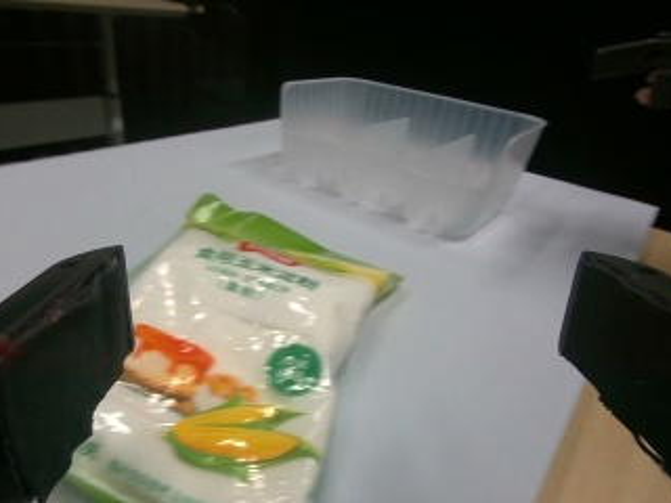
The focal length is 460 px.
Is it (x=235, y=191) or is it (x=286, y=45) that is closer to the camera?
(x=235, y=191)

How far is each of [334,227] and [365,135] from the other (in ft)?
0.39

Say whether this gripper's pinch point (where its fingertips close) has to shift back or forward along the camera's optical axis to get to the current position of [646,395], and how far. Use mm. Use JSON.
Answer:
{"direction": "back", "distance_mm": 38}

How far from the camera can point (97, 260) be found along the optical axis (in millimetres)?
77

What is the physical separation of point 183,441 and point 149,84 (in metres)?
2.44

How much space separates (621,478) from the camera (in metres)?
0.23

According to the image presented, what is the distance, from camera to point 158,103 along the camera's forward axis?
91.52 inches

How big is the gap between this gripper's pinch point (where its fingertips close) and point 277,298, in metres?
0.12

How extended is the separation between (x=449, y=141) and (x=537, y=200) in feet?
0.39

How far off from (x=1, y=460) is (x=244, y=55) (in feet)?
5.62

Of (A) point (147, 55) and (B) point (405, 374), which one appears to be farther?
(A) point (147, 55)

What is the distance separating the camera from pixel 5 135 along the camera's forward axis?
1.47m

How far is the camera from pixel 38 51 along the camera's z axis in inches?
62.38

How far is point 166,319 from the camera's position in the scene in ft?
0.70

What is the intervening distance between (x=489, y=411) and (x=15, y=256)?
31.0cm

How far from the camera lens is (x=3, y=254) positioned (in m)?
0.29

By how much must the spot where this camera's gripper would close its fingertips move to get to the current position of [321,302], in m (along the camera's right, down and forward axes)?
(-0.009, 0.019, 0.122)

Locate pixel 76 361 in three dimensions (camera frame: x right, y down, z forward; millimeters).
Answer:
(-40, 17, 67)

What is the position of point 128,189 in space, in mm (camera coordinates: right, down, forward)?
(-193, -58, 411)

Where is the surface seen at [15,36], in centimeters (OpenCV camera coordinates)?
(-112.1, -75.4, 150.8)

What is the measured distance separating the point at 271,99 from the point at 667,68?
1368 millimetres

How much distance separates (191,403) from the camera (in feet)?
0.61

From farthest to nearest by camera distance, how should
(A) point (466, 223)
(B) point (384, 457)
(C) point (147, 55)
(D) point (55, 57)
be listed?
(C) point (147, 55) > (D) point (55, 57) > (A) point (466, 223) > (B) point (384, 457)

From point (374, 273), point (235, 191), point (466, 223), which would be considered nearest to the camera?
point (374, 273)

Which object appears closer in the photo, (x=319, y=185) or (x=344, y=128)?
(x=319, y=185)

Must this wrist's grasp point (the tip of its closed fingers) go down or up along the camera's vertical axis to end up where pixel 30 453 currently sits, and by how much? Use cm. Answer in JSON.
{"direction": "down", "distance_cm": 1.9}

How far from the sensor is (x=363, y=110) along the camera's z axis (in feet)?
1.81
